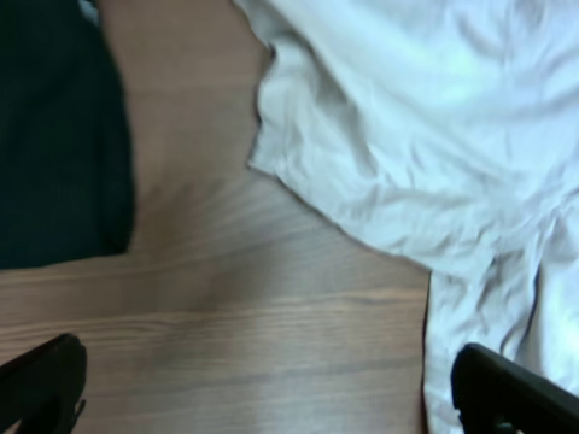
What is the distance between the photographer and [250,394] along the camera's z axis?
385mm

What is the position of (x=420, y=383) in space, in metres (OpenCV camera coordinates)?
(0.133, 0.171, 0.404)

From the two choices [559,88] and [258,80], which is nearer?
[258,80]

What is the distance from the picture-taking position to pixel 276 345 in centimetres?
38.7

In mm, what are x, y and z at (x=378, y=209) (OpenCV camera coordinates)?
(88, -8, 396)

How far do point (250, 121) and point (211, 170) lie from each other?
0.061 m

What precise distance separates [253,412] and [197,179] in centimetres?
23.8

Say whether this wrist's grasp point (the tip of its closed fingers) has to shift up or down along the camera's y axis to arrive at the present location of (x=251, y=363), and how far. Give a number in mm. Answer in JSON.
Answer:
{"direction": "down", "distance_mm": 111}

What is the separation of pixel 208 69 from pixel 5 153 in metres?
0.193

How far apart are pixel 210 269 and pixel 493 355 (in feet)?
1.046

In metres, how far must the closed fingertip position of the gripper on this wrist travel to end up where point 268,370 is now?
0.315

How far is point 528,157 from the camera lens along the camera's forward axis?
1.352 ft

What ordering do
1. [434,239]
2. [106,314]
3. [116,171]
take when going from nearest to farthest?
[116,171] < [106,314] < [434,239]

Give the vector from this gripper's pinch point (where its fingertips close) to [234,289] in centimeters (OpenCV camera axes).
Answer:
(-4.9, 3.7, 28.7)

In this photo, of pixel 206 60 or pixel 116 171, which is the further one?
pixel 206 60

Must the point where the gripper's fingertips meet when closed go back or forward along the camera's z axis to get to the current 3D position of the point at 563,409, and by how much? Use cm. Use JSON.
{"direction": "back", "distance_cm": 3.1}

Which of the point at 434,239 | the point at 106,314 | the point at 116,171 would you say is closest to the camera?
the point at 116,171

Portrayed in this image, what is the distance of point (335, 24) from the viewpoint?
1.253 ft

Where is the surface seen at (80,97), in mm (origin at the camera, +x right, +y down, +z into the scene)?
(-181, -104, 330)

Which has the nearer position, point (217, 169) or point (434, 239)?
point (217, 169)

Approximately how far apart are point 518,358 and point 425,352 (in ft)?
0.333

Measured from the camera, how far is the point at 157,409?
37.5 cm

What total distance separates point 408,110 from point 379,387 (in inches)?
11.07

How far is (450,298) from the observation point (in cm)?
40.6

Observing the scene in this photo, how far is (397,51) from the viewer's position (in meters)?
0.391

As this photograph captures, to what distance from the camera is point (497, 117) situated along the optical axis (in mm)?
407

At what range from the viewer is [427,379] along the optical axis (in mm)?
404
